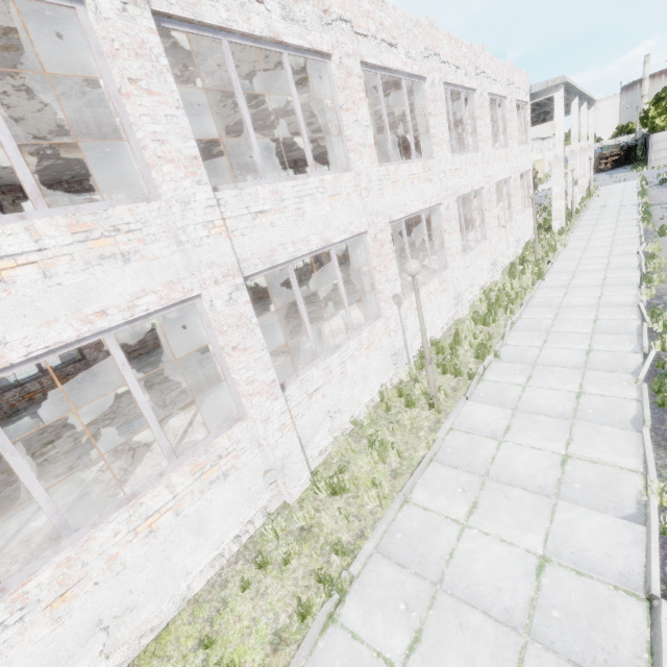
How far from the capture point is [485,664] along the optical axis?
351 centimetres

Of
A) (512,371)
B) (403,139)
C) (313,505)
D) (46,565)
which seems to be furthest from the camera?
(403,139)

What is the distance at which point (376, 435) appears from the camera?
6.86 m

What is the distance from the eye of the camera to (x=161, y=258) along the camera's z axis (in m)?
4.43

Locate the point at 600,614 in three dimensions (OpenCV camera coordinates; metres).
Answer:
(2.93, 3.08, 3.65)

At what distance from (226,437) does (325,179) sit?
519cm

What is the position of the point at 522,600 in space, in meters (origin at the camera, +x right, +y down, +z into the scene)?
(2.23, 3.16, 3.94)

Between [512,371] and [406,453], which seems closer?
[406,453]

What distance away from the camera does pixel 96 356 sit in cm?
1243

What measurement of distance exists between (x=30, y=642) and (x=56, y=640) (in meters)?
0.26

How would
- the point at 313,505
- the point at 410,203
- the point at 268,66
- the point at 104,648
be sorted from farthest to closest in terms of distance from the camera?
the point at 410,203 > the point at 268,66 > the point at 313,505 > the point at 104,648

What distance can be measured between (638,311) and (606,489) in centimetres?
718

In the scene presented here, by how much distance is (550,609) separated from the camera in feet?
12.5

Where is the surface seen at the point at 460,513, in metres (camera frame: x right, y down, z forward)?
(1.96, 2.78, 5.15)

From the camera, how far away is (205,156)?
43.9ft

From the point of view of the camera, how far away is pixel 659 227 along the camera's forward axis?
15289 millimetres

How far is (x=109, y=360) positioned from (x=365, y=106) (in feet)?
40.4

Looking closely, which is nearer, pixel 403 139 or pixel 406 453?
pixel 406 453

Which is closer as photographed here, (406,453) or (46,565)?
(46,565)

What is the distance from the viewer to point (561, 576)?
4.06 metres

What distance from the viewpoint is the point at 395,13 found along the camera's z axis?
835 centimetres

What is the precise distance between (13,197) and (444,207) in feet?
45.4

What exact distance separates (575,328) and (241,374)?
9.34m
